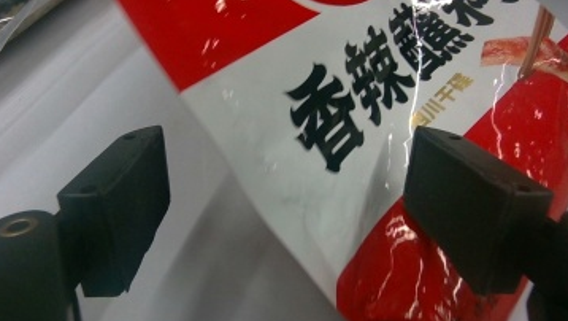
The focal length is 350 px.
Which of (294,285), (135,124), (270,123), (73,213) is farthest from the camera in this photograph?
(135,124)

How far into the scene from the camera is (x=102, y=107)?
13.4 centimetres

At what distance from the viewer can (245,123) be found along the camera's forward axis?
3.44 inches

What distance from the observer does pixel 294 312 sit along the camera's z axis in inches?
4.28

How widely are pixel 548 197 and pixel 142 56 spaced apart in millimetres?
151

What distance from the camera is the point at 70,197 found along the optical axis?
67mm

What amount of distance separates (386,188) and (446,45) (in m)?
0.063

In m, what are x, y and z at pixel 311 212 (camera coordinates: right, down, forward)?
(0.007, 0.014, 0.091)

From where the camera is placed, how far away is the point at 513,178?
0.239 feet

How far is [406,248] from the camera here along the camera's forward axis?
3.59 inches

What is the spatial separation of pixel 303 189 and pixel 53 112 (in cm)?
10.6

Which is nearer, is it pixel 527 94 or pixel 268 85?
pixel 268 85

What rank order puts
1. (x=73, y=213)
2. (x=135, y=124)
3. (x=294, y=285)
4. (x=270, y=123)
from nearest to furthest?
(x=73, y=213)
(x=270, y=123)
(x=294, y=285)
(x=135, y=124)

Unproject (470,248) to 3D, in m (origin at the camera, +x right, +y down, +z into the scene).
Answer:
(0.041, 0.019, 0.077)

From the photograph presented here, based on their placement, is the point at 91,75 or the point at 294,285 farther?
the point at 91,75

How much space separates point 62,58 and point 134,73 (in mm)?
32

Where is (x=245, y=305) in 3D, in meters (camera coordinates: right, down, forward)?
(-0.012, 0.046, 0.107)

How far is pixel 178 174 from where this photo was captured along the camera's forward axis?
12.5 cm

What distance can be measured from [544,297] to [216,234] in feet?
0.288

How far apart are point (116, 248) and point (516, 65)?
0.139 meters

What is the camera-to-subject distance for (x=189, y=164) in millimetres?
128

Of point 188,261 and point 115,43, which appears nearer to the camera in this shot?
point 188,261

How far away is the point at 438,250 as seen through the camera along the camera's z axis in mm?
91
